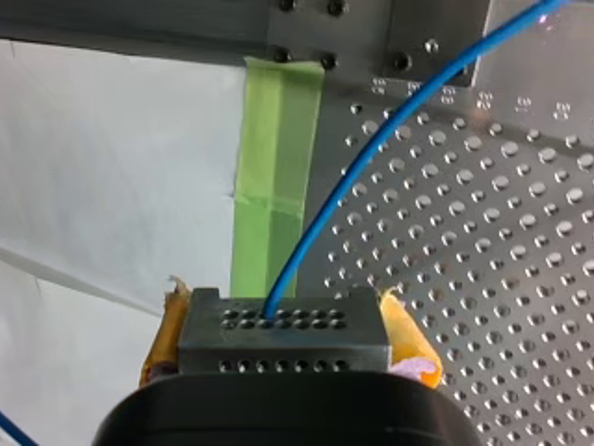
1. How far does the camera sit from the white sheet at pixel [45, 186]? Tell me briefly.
44.3 cm, roughly.
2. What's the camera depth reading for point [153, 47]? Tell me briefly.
Somewhere near 37.4 cm.
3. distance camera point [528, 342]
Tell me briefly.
Roughly 36.0 cm from the viewpoint.
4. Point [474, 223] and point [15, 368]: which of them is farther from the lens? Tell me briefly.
Probably point [15, 368].
